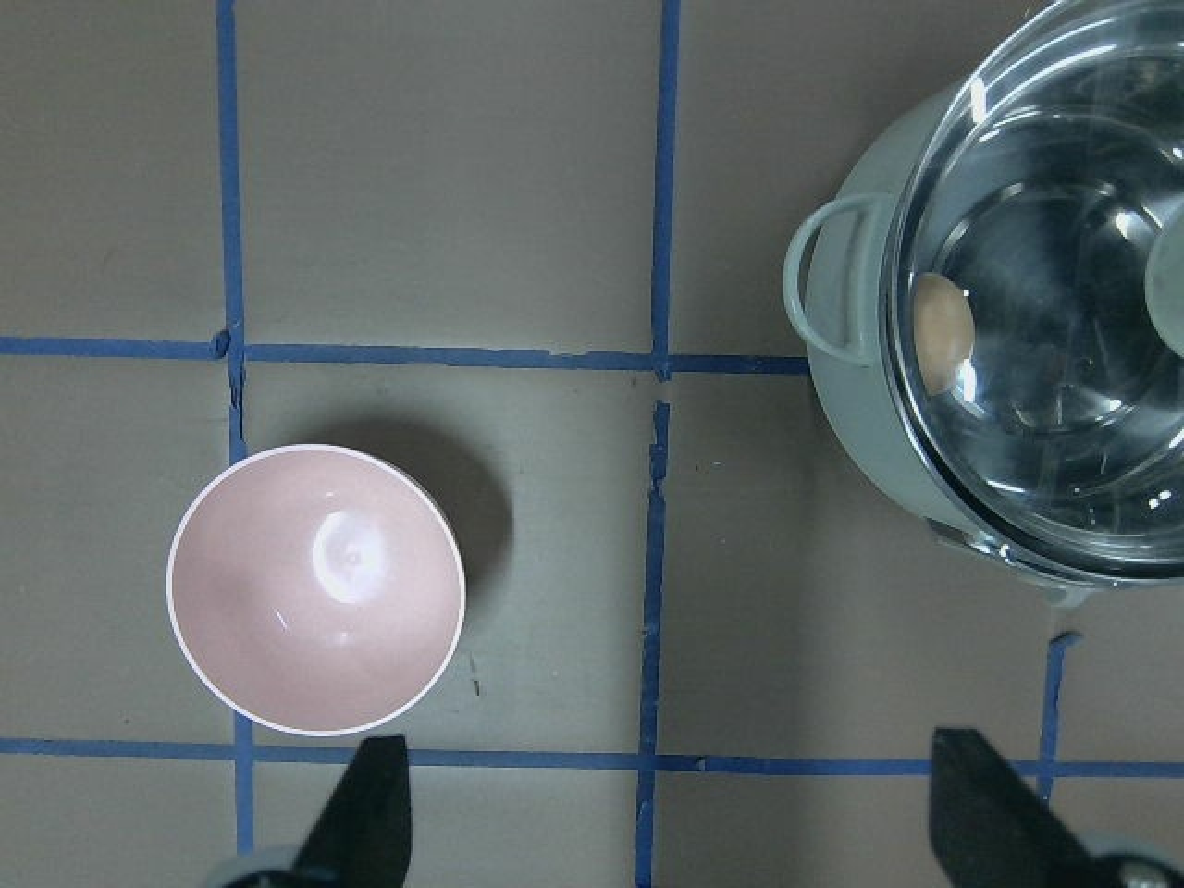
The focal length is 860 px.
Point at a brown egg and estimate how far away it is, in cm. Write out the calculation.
Position in the image: (944, 322)
Opposite edges: (944, 278), (944, 391)
Size in pixels = 391 − 278 = 113 px
Actual size ≈ 5.4 cm
Distance from the camera = focal length × actual size / size in pixels = 860 × 5.4 / 113 = 41.1 cm
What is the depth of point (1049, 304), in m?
0.44
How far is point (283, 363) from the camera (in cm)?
48.0
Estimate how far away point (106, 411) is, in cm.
48.2
